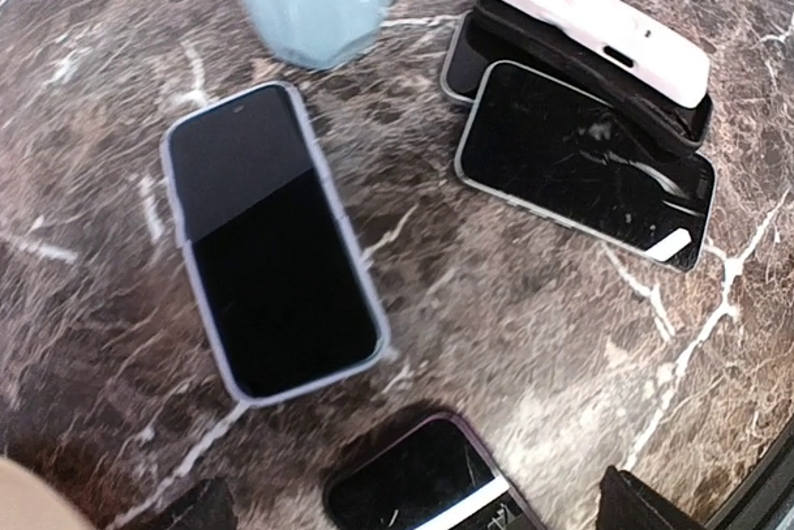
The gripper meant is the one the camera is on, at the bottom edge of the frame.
How far should you strafe to line up with the phone case at 180,218 (cm)? No need to be exact. 11 cm left
Along the approach direction, how far must the gripper still advance to reach the phone case at 180,218 (cm)? No need to be exact. Around 12 cm
Do the fingers need to come up or go down in the wrist cam's view to aim at the phone case at 180,218? Up
